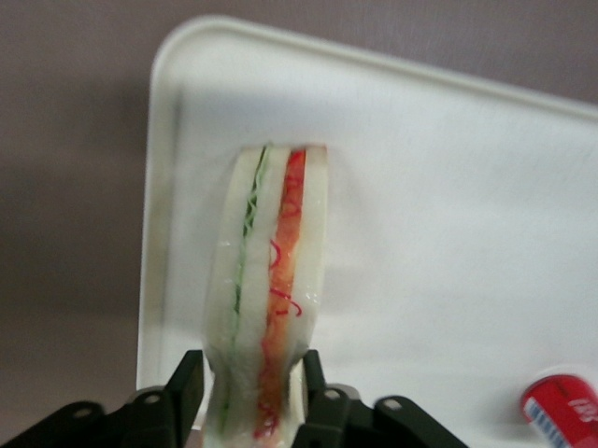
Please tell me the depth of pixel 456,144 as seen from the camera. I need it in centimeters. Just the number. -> 19.3
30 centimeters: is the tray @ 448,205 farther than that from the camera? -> No.
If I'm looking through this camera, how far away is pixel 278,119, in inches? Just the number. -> 7.4
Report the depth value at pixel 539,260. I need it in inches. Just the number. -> 8.5
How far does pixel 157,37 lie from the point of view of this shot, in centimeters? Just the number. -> 17.7
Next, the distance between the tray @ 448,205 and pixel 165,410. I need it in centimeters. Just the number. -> 17.0
